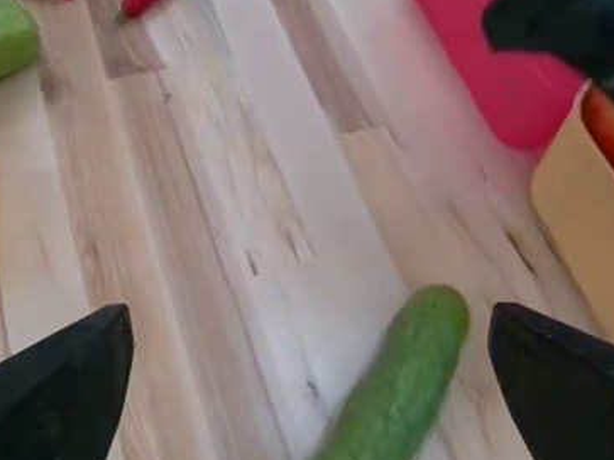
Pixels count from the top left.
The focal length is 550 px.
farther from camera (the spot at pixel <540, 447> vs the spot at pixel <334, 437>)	the spot at pixel <334, 437>
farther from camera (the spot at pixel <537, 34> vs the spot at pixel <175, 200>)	the spot at pixel <175, 200>
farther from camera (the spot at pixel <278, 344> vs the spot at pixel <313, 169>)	the spot at pixel <313, 169>
